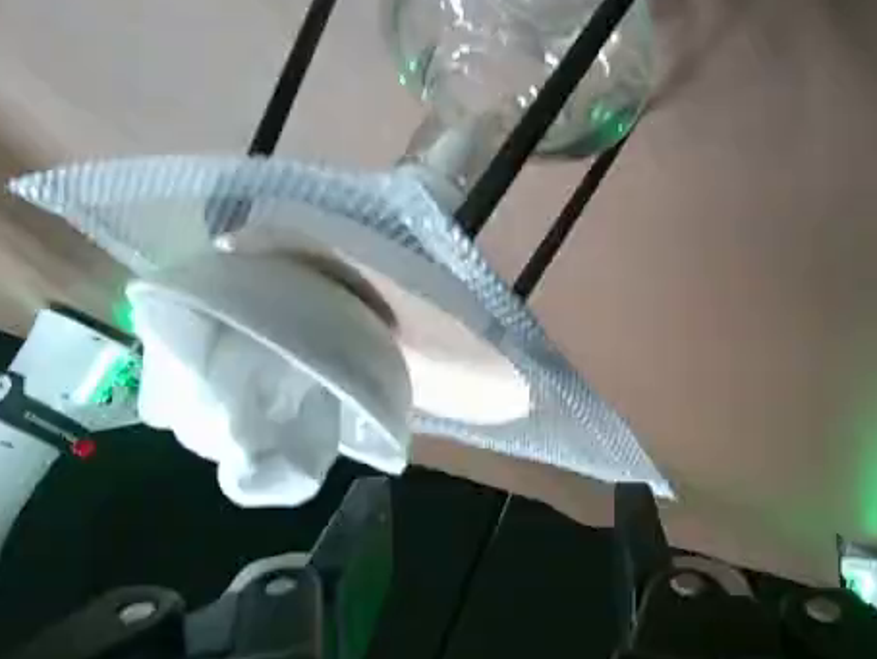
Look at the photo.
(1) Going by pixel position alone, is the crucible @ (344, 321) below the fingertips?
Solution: no
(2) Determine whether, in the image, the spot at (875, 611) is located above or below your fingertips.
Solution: below
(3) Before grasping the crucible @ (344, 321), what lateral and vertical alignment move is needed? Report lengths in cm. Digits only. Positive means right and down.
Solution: (-3.1, -4.1)
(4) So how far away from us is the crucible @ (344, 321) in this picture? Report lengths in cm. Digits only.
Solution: 14.8
